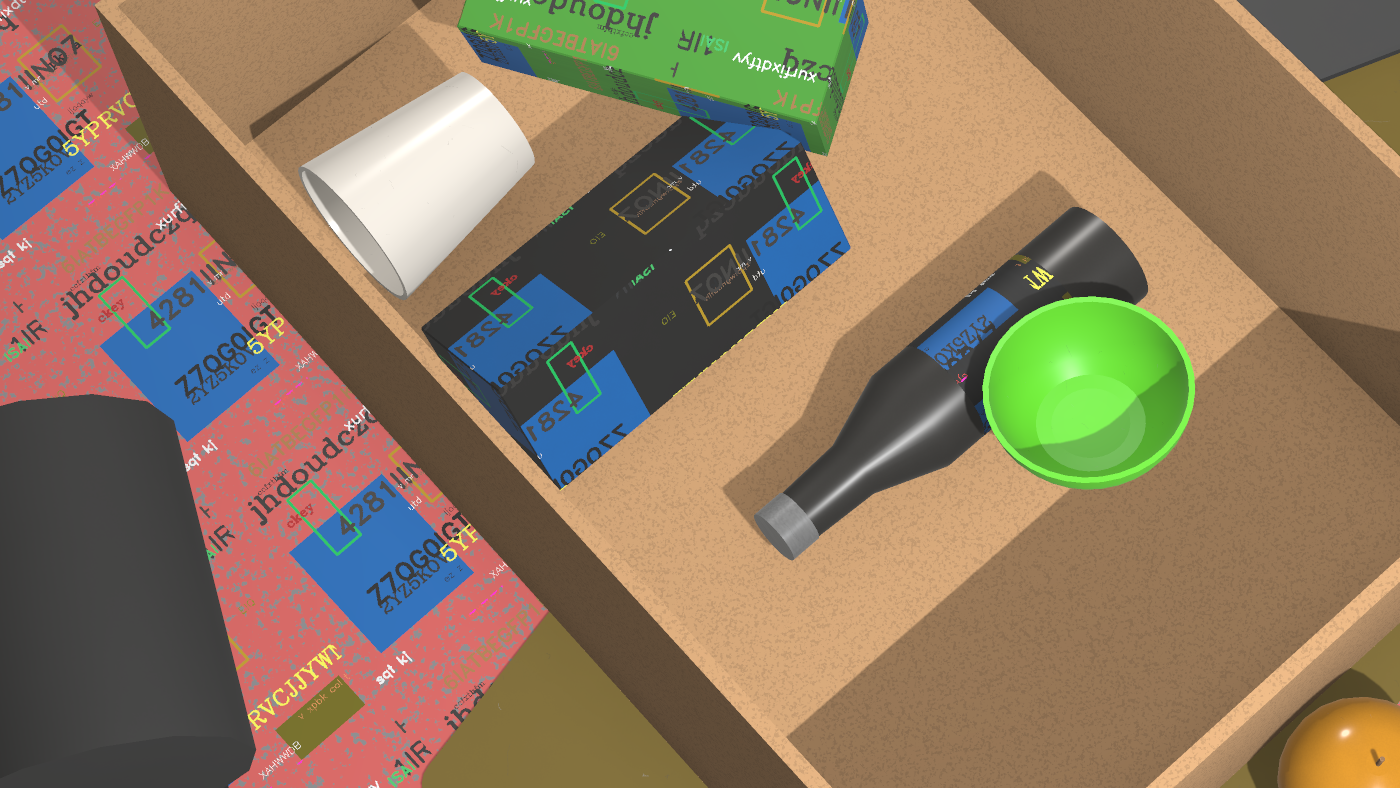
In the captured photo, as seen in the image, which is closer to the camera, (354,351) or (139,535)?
(139,535)

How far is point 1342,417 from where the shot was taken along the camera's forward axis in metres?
1.656

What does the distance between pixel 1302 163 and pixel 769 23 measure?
268mm

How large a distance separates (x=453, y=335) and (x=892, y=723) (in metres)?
0.292

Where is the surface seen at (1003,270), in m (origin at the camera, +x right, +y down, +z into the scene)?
(0.154, -0.063, 1.633)

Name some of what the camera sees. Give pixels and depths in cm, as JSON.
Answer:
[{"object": "bottle", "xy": [947, 379], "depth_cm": 160.1}, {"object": "box", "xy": [639, 288], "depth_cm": 157.5}]

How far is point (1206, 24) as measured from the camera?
1.520 meters

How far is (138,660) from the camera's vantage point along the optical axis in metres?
0.986

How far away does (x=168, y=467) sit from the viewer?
1.035 m

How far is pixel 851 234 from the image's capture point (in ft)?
5.549

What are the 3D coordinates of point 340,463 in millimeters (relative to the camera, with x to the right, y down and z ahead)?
(-185, 36, 1655)

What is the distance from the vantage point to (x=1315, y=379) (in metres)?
1.663

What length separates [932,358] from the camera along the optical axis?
1.606 m

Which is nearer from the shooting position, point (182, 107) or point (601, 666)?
point (182, 107)

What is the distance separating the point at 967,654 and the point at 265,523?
0.364 m

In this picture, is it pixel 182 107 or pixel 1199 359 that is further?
pixel 1199 359

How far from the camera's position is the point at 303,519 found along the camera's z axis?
164.5 cm

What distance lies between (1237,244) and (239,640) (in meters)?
0.552
